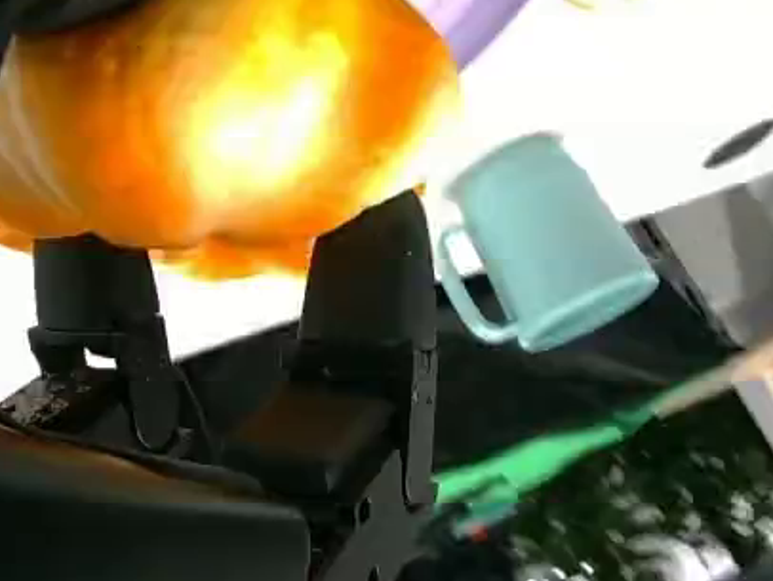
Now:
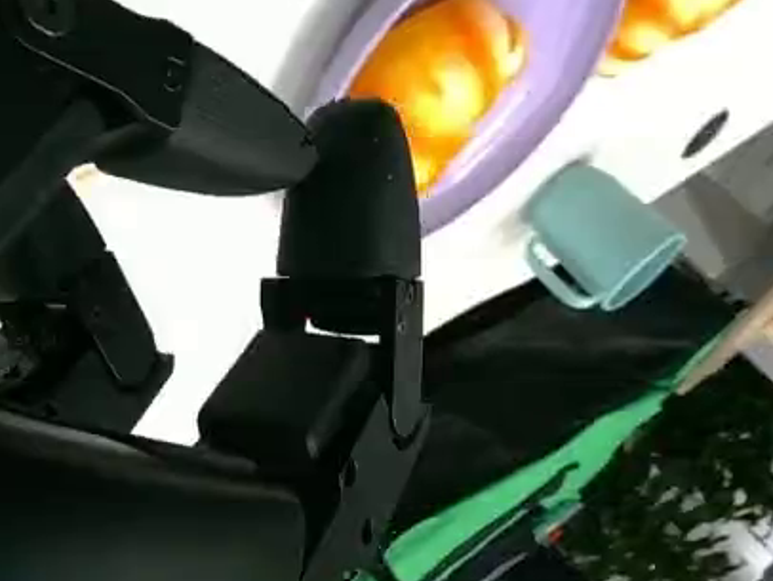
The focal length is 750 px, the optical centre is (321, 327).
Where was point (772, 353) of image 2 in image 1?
[763, 396]
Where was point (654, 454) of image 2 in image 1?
[620, 460]
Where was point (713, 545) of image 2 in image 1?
[653, 559]
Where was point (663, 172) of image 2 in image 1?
[673, 177]
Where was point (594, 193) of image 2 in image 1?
[550, 186]
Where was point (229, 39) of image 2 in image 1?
out of view
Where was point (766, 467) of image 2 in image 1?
[727, 497]
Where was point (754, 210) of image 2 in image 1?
out of view
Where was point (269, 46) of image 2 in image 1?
out of view
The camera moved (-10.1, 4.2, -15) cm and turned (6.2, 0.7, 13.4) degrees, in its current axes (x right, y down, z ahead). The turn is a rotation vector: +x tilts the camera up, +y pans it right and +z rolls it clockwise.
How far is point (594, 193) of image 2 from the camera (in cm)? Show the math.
Match in image 1: (550, 186)
Lens distortion: small
Corrected for the turn = (550, 186) rotated by (-6.2, -0.7, -13.4) degrees = (507, 221)
Disparity in x = 507 − 594 = -87 px
Pixels from centre = 507 − 321 = 186 px
Depth = (focal length × move right − pixels from centre × move ahead) ÷ disparity = (750 × (-10.1) − 186 × (-15)) ÷ (-87) = (-7575 − (-2790)) ÷ (-87) = -4785 ÷ (-87) = 55.0 cm
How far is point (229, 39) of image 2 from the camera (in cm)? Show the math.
Match in image 1: out of view, so can't triangulate
Depth by eye ≈ 26.6 cm
